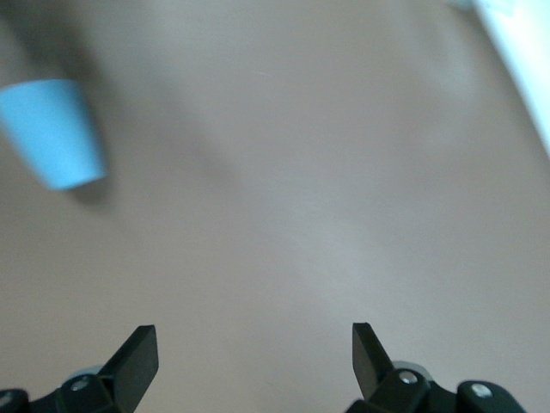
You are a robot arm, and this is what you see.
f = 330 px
1. Under 140 mm from the camera, the cup at (x=51, y=129)?
no
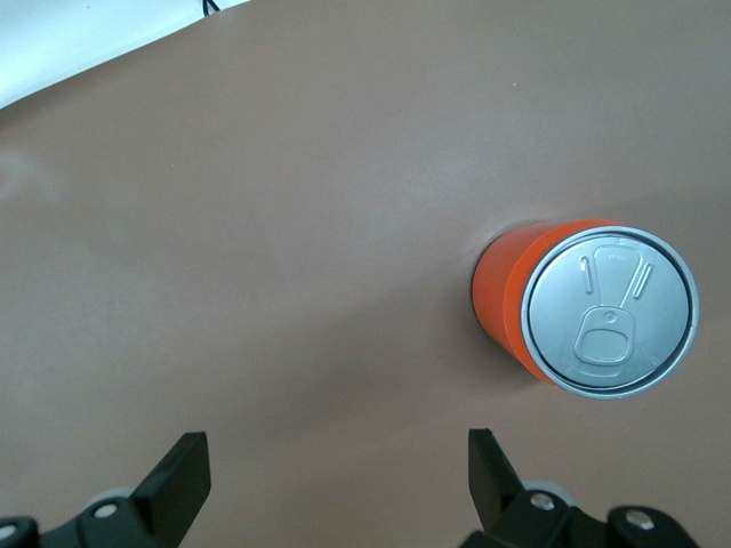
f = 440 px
2. Under 800 mm from the camera, the orange can at (x=583, y=308)?
yes
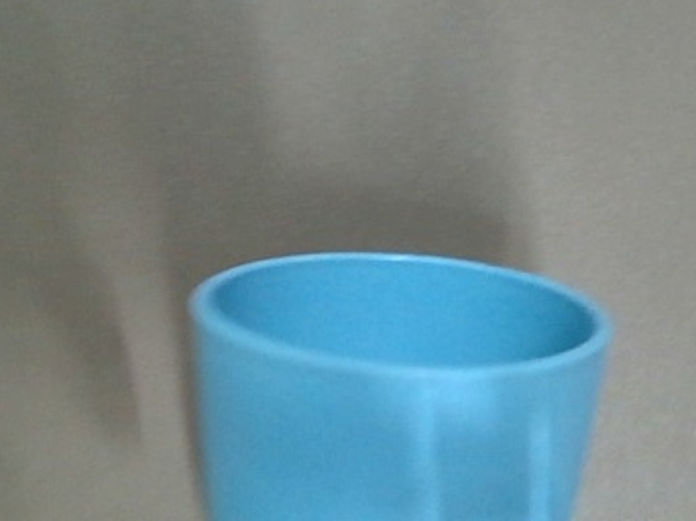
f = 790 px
3. Under 320 mm from the camera, point (x=273, y=153)?
yes
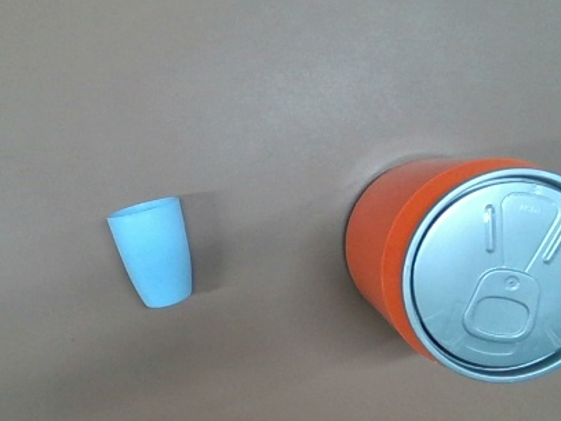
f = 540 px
4. Under 920 mm from the camera, point (x=527, y=21)?
yes
